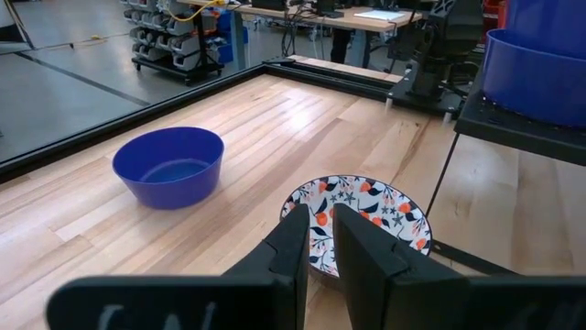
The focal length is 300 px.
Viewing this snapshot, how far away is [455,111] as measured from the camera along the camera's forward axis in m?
0.51

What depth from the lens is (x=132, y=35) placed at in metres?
3.12

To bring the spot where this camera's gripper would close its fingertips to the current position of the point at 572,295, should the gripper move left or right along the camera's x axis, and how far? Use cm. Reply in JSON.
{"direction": "right", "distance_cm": 2.3}

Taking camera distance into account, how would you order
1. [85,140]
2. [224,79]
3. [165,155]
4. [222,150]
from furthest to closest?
[224,79]
[85,140]
[165,155]
[222,150]

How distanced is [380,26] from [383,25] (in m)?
0.04

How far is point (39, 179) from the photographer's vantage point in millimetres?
360

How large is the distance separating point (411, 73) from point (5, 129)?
286.6cm

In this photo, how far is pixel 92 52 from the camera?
383.9cm

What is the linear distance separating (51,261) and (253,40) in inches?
144.34

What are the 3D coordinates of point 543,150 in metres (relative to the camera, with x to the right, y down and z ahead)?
(0.166, -0.012, 0.196)

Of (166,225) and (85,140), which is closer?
(166,225)

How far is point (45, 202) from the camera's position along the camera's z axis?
327 millimetres

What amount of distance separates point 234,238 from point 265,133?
21.6 cm

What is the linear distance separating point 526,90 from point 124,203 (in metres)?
0.39

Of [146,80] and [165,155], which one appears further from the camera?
[146,80]

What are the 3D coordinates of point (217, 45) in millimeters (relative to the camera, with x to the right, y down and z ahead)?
(-845, -1327, 3193)

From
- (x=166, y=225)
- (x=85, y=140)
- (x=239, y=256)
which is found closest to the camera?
(x=239, y=256)

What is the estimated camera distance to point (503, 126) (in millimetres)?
207

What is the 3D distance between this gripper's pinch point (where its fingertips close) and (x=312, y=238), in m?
0.17

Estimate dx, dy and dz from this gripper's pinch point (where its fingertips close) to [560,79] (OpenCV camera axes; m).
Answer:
(0.159, -0.076, 0.078)

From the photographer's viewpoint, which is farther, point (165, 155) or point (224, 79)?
point (224, 79)

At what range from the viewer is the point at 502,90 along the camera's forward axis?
21.9cm

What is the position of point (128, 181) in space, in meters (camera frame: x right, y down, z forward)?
(-0.164, 0.013, 0.290)

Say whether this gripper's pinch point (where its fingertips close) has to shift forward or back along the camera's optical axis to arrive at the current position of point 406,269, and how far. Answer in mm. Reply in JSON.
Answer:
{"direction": "back", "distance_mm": 49}

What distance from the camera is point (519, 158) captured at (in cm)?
43.5

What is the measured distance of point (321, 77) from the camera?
25.81 inches

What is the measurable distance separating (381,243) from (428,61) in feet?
1.74
